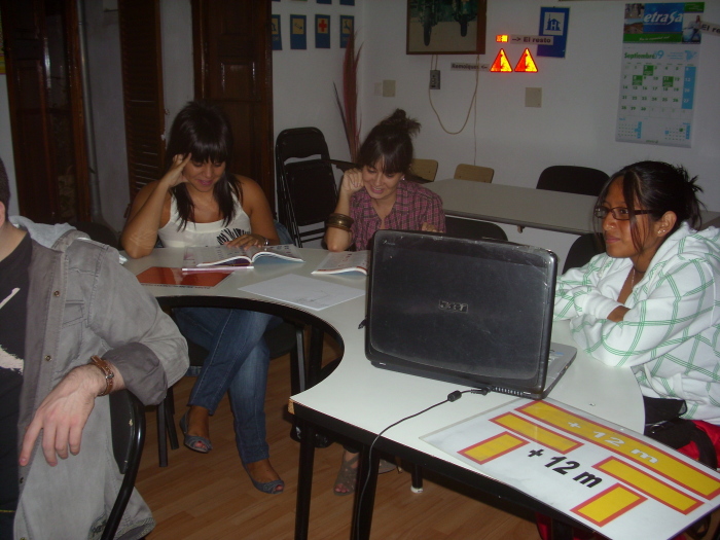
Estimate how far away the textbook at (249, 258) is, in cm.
241.6
